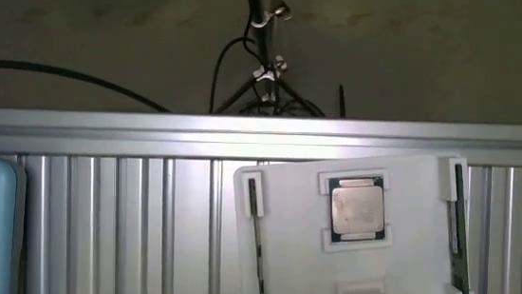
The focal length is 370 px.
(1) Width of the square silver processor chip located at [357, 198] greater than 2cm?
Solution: yes
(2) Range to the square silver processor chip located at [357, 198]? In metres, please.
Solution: roughly 0.301m
